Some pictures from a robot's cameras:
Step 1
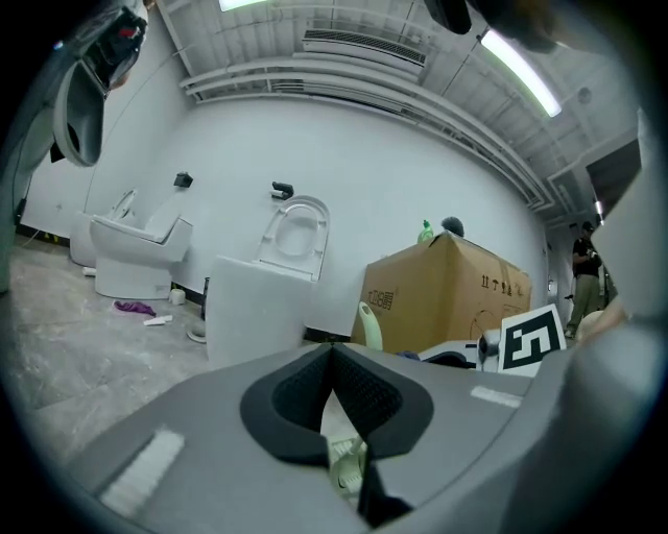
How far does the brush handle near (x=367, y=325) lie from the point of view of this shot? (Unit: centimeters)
Approx. 20.4 cm
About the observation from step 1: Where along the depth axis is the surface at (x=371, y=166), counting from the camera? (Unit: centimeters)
Approx. 130.7 cm
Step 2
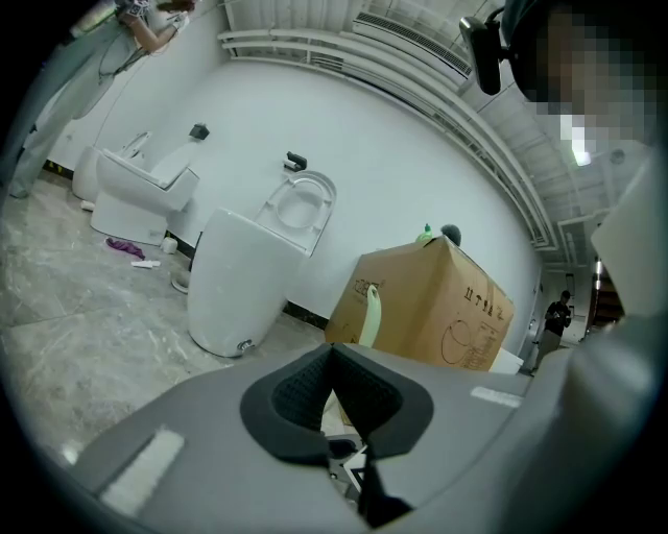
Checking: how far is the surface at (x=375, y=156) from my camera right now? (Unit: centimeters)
Approx. 122.9 cm
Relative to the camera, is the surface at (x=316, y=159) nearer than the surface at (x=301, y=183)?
No
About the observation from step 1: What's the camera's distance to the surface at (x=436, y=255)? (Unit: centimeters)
Approx. 42.2 cm
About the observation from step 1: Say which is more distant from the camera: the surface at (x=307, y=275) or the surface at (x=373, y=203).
The surface at (x=373, y=203)
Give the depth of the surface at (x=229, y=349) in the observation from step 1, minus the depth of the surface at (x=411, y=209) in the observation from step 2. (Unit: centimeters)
-92.1 cm
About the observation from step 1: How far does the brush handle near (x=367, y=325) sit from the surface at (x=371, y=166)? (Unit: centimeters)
Approx. 152.6 cm
